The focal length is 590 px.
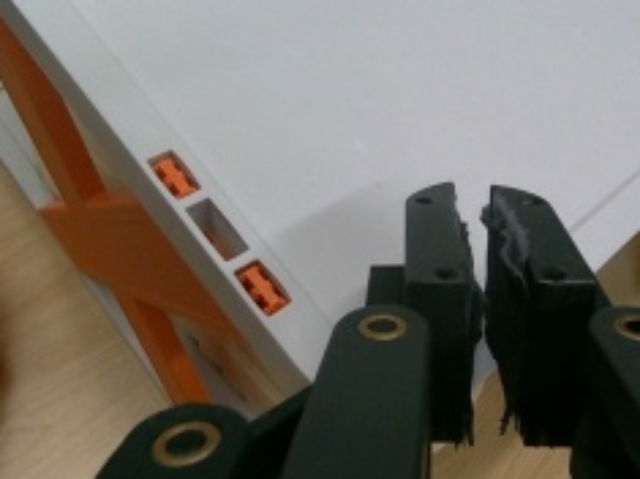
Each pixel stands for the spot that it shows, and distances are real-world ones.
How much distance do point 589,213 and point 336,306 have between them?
0.062m

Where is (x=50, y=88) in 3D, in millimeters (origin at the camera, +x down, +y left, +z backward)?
(-39, 67, -161)

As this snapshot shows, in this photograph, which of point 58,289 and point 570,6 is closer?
point 570,6

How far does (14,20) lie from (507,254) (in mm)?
110

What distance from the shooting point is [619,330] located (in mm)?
67

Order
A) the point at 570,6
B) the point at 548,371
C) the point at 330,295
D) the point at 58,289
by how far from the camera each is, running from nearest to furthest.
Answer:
the point at 548,371
the point at 330,295
the point at 570,6
the point at 58,289

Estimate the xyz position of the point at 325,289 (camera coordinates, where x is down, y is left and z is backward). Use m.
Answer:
(0.009, -0.001, -0.105)

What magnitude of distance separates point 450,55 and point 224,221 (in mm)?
72

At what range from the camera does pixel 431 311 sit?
76 mm

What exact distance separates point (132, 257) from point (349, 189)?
7.5 centimetres

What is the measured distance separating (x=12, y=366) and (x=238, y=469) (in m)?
0.232

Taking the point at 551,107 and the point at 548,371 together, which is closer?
the point at 548,371

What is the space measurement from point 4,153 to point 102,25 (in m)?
0.195

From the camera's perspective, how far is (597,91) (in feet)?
0.473

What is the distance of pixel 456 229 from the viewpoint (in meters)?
0.086

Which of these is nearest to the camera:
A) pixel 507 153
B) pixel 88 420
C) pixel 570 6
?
pixel 507 153

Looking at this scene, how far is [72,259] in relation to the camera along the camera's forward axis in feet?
0.920

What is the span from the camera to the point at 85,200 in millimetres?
177

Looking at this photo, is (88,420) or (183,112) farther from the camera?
(88,420)

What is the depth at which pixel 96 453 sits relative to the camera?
0.806 ft

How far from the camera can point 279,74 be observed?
0.129 meters

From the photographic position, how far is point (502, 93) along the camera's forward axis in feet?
0.453

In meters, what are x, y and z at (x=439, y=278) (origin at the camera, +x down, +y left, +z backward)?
(0.005, -0.016, -0.076)
